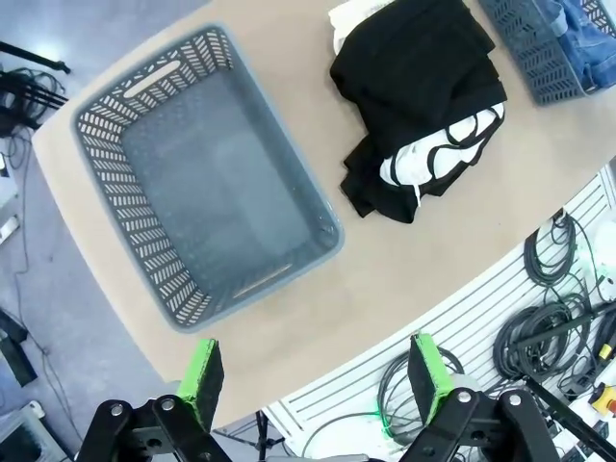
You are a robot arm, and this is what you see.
Of the two, the surface at (314, 398) and the empty basket at (107, 192), which one is farther back?
the surface at (314, 398)

Estimate the camera's range to the surface at (498, 333).
26.8 inches

Camera-to-surface at (13, 344) range?
50.2 inches

Give the 3D distance separating the surface at (498, 333) and the empty basket at (107, 192).
31.0 inches

What's the range from the camera to the surface at (428, 405)?
4.1 inches

Depth ordering question: the surface at (27, 114) in front of the surface at (532, 89) relative to the camera?
no

